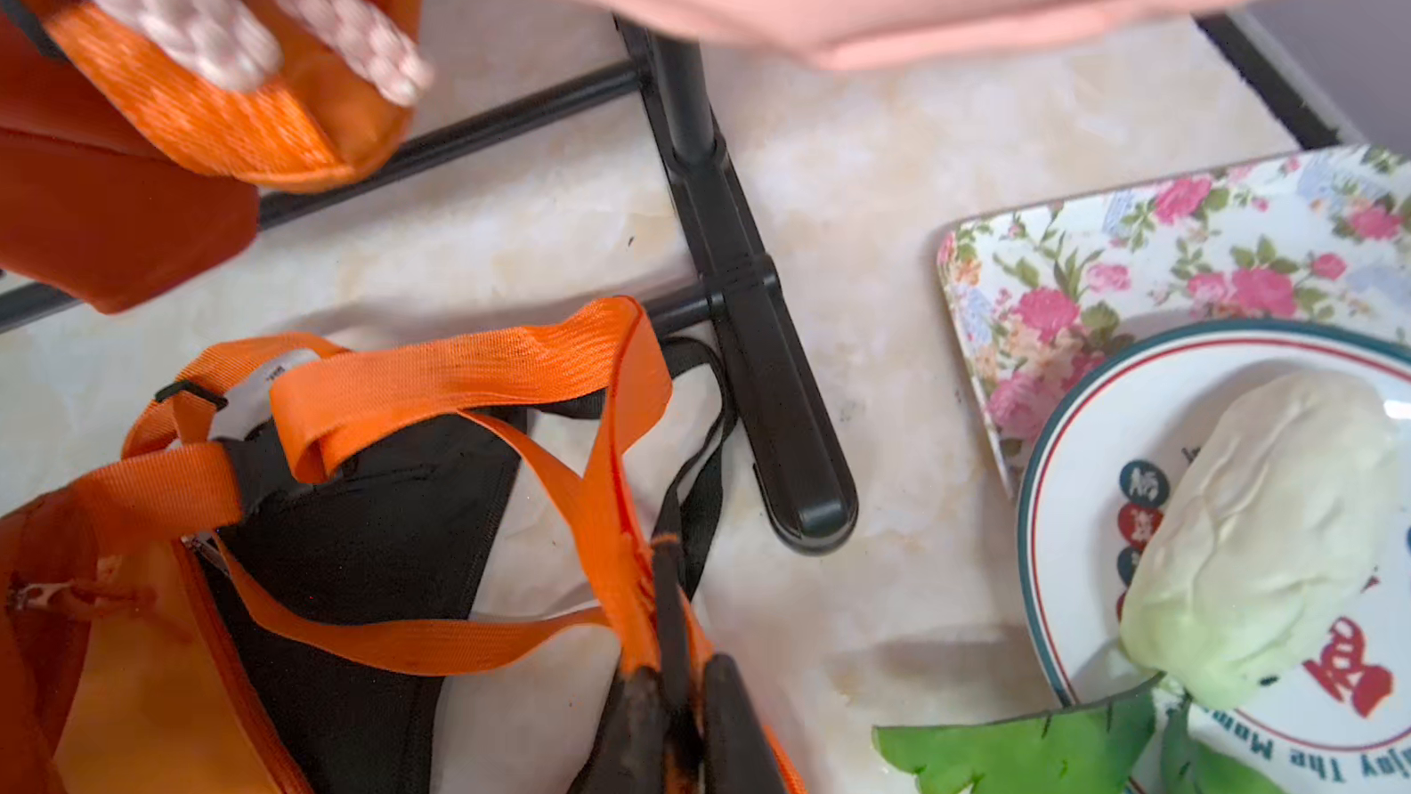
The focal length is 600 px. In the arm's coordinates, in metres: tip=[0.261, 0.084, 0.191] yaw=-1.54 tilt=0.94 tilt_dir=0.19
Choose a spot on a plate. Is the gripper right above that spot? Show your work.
Plate: at (1071, 490)
Where the gripper would land: (687, 697)
Error right in the picture ≈ 0.128 m
Error up in the picture ≈ 0.067 m
Picture right, in the arm's axes = (cos(yaw), sin(yaw)) = (cos(-1.54), sin(-1.54)) = (0.031, -1.000)
Picture up, in the arm's axes = (-sin(yaw), cos(yaw)) = (1.000, 0.031)
Move = error right × picture right + error up × picture up = 0.128 × (0.031, -1.000) + 0.067 × (1.000, 0.031) = (0.071, -0.126) m
Goal = tip + move = (0.261, 0.084) + (0.071, -0.126) = (0.332, -0.042) m
Distance to move = √(0.071² + (-0.126)²) = 0.145 m
Lined up (within 0.02 m)? 0.145 ≥ 0.02, so no
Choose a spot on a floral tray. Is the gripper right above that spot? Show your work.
Floral tray: at (1147, 239)
Where the gripper would land: (687, 697)
Error right in the picture ≈ 0.199 m
Error up in the picture ≈ 0.187 m
Picture right, in the arm's axes = (cos(yaw), sin(yaw)) = (cos(-1.54), sin(-1.54)) = (0.031, -1.000)
Picture up, in the arm's axes = (-sin(yaw), cos(yaw)) = (1.000, 0.031)
Move = error right × picture right + error up × picture up = 0.199 × (0.031, -1.000) + 0.187 × (1.000, 0.031) = (0.193, -0.193) m
Goal = tip + move = (0.261, 0.084) + (0.193, -0.193) = (0.454, -0.109) m
Distance to move = √(0.193² + (-0.193)²) = 0.273 m
Lined up (within 0.02 m)? 0.273 ≥ 0.02, so no
